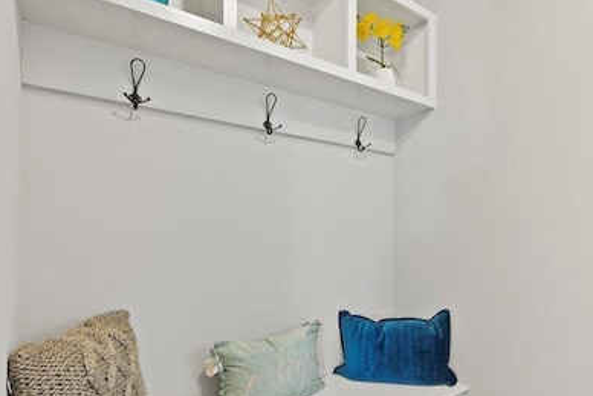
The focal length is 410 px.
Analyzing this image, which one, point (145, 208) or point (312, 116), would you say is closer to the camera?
point (145, 208)

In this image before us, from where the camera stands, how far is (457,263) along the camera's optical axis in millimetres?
1660

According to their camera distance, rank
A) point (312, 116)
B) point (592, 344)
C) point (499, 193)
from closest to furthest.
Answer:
point (592, 344) < point (499, 193) < point (312, 116)

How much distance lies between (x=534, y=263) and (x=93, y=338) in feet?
4.68

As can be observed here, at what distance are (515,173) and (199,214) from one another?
1.19 meters

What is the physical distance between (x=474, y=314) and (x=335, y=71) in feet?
3.64

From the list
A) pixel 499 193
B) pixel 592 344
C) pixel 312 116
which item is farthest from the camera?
pixel 312 116

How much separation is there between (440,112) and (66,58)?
1.38 m

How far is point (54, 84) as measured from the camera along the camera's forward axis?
1341 mm

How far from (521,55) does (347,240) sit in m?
1.04

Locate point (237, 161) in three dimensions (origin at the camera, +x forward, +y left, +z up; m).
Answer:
(1.63, 0.21, 0.13)

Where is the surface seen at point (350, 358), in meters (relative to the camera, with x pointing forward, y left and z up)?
(1.72, -0.24, -0.70)

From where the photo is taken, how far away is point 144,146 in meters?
1.47

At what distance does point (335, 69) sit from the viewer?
1.52 meters

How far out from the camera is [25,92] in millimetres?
1320

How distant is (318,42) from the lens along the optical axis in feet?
5.96

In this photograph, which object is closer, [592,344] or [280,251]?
[592,344]

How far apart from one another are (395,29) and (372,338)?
1.34 metres

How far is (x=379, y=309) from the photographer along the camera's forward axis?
1944mm

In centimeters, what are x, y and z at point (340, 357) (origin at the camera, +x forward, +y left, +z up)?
(183, -21, -73)

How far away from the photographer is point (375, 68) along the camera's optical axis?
1955 mm

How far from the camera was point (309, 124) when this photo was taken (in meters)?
1.78

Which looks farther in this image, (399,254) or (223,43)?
(399,254)
